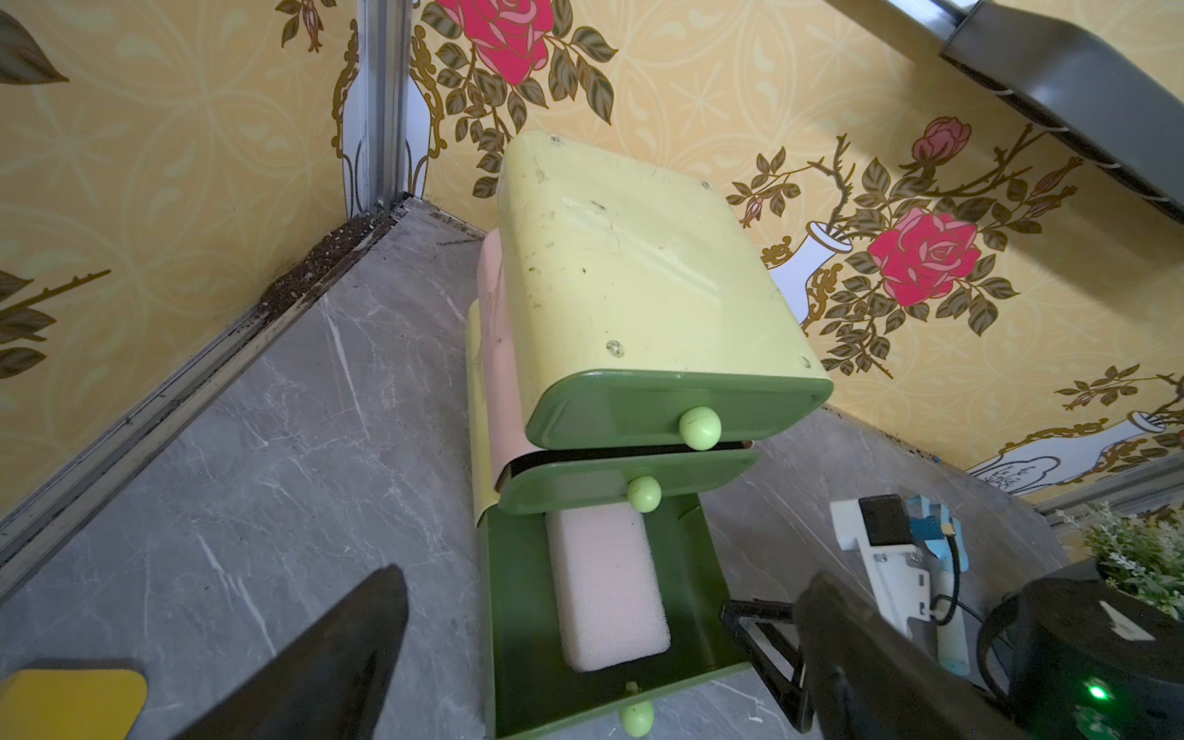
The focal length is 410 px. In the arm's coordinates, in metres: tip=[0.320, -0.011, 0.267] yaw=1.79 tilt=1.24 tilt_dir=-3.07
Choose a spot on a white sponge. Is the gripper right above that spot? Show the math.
White sponge: at (614, 628)
Spot straight below the gripper: (443, 703)
Error right in the image ≈ 0.099 m
Error up in the image ≈ 0.037 m
Image right, in the arm's axes = (cos(yaw), sin(yaw)) = (cos(1.79), sin(1.79)) = (-0.217, 0.976)
Image up, in the arm's axes = (-sin(yaw), cos(yaw)) = (-0.976, -0.217)
Move = error right · image right + error up · image up = 0.099 · (-0.217, 0.976) + 0.037 · (-0.976, -0.217) = (-0.058, 0.089) m
Target = tip + move = (0.320, -0.011) + (-0.058, 0.089) = (0.262, 0.078) m
Distance to move = √((-0.058)² + 0.089²) = 0.106 m
Lined up (within 0.02 m)? 0.106 ≥ 0.02, so no
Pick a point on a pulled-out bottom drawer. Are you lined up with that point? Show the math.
Pulled-out bottom drawer: at (540, 697)
Spot straight below the gripper: (443, 703)
Error right in the image ≈ 0.064 m
Error up in the image ≈ 0.004 m
Image right, in the arm's axes = (cos(yaw), sin(yaw)) = (cos(1.79), sin(1.79)) = (-0.217, 0.976)
Image up, in the arm's axes = (-sin(yaw), cos(yaw)) = (-0.976, -0.217)
Move = error right · image right + error up · image up = 0.064 · (-0.217, 0.976) + 0.004 · (-0.976, -0.217) = (-0.018, 0.062) m
Target = tip + move = (0.320, -0.011) + (-0.018, 0.062) = (0.302, 0.051) m
Distance to move = √((-0.018)² + 0.062²) = 0.065 m
Lined up (within 0.02 m)? 0.065 ≥ 0.02, so no
